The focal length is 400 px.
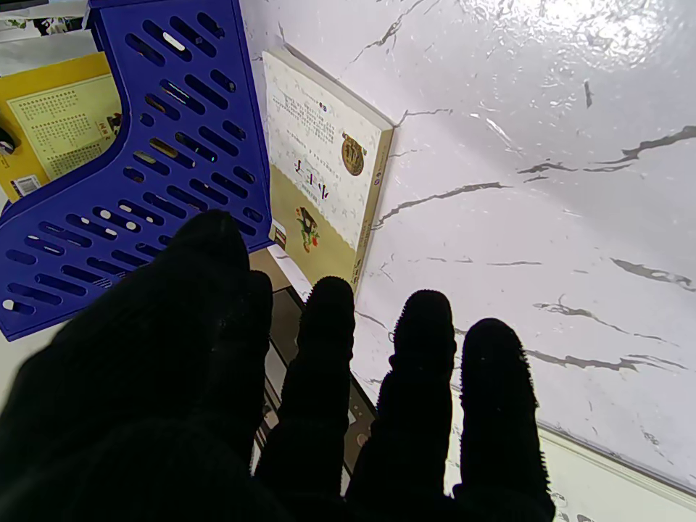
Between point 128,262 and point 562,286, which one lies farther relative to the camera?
point 128,262

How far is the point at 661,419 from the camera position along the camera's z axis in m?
0.175

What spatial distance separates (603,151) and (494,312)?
101 mm

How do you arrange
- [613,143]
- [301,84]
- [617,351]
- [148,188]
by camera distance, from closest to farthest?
1. [613,143]
2. [617,351]
3. [301,84]
4. [148,188]

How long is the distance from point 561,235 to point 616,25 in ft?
0.259

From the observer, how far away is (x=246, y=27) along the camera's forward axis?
0.365 m

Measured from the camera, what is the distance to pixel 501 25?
6.83 inches

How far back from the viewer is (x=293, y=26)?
0.987ft

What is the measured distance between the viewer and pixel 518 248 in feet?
0.672

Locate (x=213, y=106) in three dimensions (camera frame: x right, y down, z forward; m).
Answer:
(-0.133, -0.151, 0.381)

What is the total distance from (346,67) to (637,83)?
0.170m

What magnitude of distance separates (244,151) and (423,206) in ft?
0.786

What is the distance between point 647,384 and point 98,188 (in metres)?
0.413

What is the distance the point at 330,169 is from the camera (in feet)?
1.009

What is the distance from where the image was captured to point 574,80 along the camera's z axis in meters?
0.158

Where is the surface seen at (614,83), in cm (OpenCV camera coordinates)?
(9.1, -6.1, 14.9)

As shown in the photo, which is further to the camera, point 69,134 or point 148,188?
point 69,134

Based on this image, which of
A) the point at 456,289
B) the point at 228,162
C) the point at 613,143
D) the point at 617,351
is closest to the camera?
the point at 613,143

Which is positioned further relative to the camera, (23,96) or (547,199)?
(23,96)

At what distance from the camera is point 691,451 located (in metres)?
0.169

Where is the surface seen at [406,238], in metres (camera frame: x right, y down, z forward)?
(0.038, -0.015, 0.276)

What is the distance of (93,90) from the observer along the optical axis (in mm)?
410
